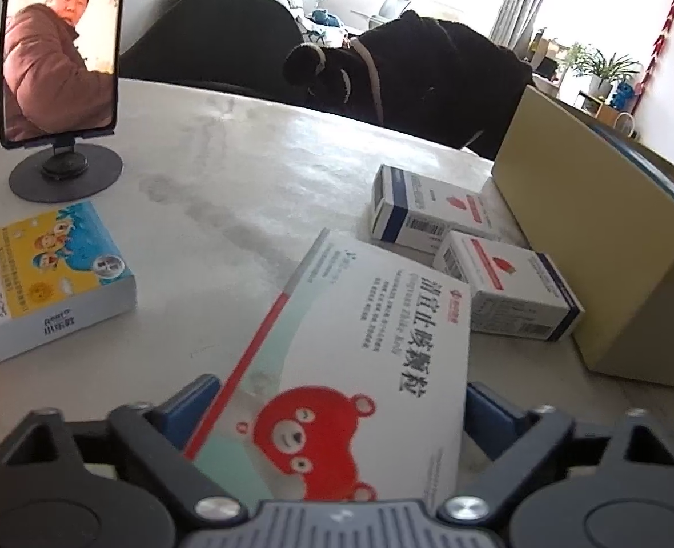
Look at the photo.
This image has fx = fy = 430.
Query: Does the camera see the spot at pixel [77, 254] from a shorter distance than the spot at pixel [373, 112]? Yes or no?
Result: Yes.
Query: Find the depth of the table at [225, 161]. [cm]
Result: 31.4 centimetres.
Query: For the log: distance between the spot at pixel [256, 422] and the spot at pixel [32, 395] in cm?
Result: 10.0 centimetres.
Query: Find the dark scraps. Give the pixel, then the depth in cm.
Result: Can't see any dark scraps.
